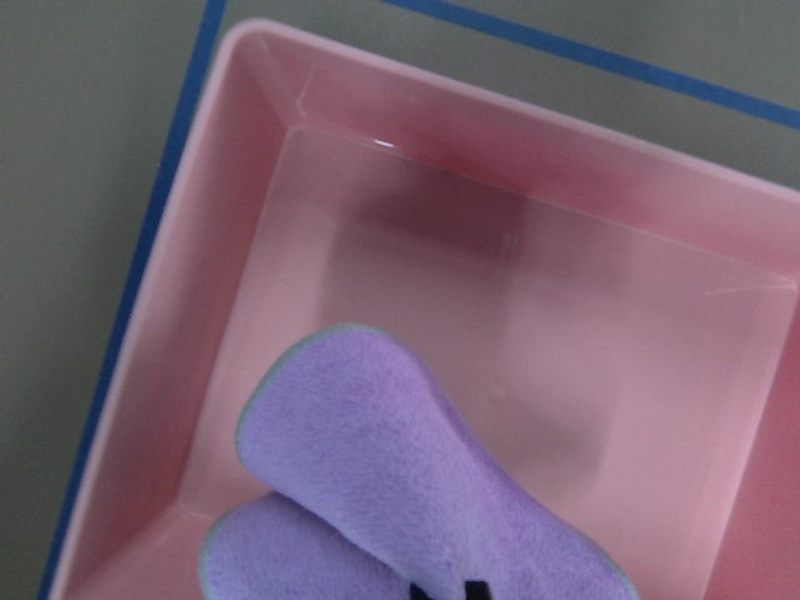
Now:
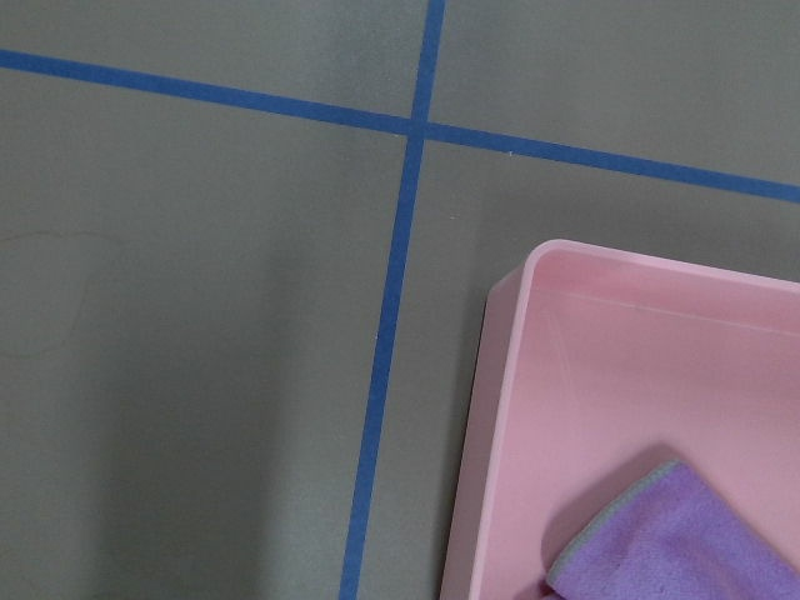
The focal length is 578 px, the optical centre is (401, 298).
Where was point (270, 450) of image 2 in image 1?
[30, 264]
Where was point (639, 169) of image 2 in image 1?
[465, 19]
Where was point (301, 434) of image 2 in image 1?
[64, 252]
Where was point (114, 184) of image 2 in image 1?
out of view
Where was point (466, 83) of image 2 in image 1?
out of view
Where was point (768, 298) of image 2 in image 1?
[517, 133]
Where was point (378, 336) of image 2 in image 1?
[156, 162]
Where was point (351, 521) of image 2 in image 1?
[106, 349]
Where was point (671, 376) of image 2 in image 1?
[467, 248]
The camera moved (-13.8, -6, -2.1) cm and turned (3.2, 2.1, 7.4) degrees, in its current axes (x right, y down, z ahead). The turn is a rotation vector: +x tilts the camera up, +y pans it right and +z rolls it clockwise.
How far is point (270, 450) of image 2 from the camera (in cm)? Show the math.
Match in image 1: (30, 264)
Lens distortion: small
Without the rotation = (30, 264) rotated by (-3.2, -2.1, -7.4) degrees = (0, 346)
Shift in x = 0 - 270 = -270 px
Pixels from centre = 0 - 401 = -401 px
Depth = (focal length * move right - pixels from centre * move ahead) / shift = (578 * (-13.8) - (-401) * (-2.1)) / (-270) = (-7976.4 - 842.1) / (-270) = -8818.5 / (-270) = 32.7 cm
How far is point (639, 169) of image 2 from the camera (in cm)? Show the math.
Match in image 1: (465, 19)
Lens distortion: small
Without the rotation = (465, 19) rotated by (-3.2, -2.1, -7.4) degrees = (409, 54)
Shift in x = 409 - 639 = -230 px
Pixels from centre = 409 - 401 = 8 px
Depth = (focal length * move right - pixels from centre * move ahead) / shift = (578 * (-13.8) - 8 * (-2.1)) / (-230) = (-7976.4 - (-16.8)) / (-230) = -7959.6 / (-230) = 34.6 cm
